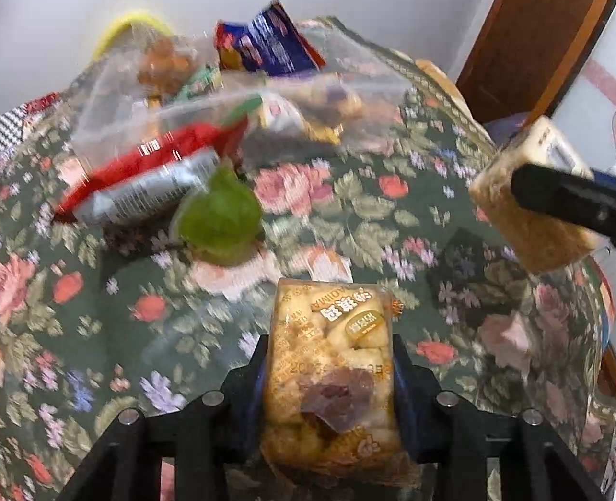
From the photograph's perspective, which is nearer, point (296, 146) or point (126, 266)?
point (126, 266)

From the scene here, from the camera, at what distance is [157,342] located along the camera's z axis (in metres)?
0.14

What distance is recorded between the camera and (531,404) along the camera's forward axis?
116 mm

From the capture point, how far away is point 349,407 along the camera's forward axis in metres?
0.09

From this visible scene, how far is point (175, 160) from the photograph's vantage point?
0.14 metres

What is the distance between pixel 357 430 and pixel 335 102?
0.684 ft

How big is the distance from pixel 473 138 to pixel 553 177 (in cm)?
27.6

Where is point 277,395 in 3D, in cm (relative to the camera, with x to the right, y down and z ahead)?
(-1.1, 4.8, 9.0)

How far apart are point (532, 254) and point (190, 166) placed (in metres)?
0.17

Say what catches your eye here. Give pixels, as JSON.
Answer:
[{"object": "wooden door", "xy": [538, 29]}, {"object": "clear-wrapped golden pastry pack", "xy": [331, 370]}]

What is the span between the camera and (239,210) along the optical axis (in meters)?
0.16

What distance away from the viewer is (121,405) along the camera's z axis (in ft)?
0.39

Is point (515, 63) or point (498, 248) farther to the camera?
point (515, 63)

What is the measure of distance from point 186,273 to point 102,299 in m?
0.07

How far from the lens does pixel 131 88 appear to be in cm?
24.4

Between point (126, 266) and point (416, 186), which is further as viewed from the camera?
point (416, 186)

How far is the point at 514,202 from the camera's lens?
97 mm

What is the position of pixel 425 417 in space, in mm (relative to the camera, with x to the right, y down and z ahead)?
(32, 46, 68)
